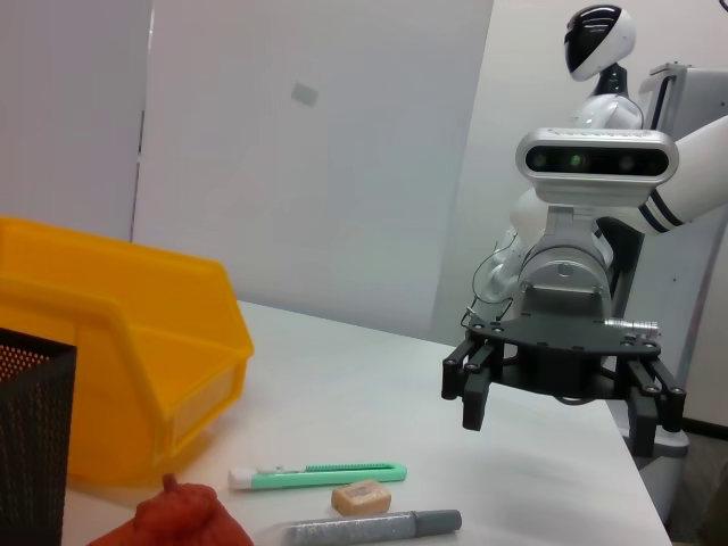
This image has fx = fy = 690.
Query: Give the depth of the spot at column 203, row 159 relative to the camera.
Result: It's 89.0 cm away.
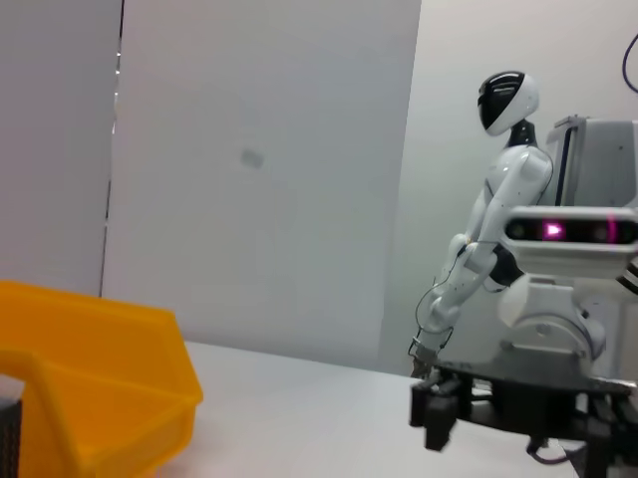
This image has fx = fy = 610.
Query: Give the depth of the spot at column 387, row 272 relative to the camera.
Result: It's 82.7 cm away.
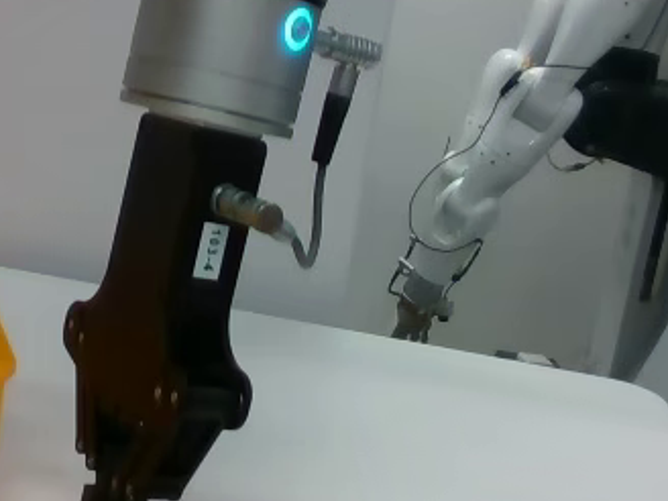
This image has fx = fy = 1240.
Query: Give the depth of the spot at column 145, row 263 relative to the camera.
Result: It's 37.7 cm away.
